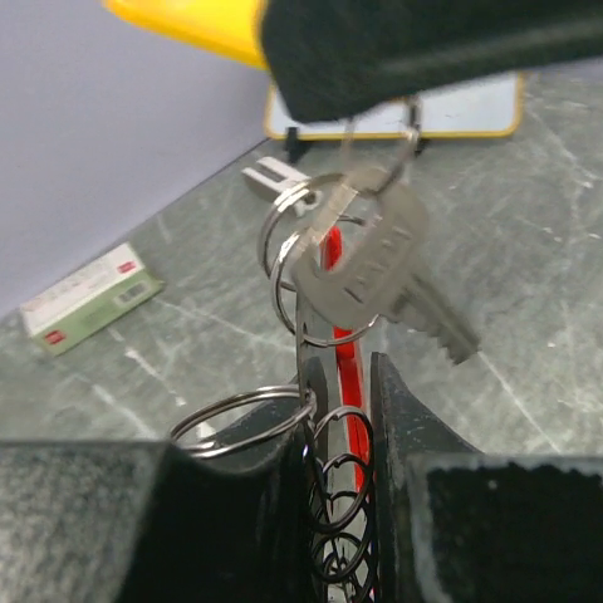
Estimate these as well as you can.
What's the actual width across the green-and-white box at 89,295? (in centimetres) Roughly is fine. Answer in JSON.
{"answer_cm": 6}
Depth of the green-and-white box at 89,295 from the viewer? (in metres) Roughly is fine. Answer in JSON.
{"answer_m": 0.44}
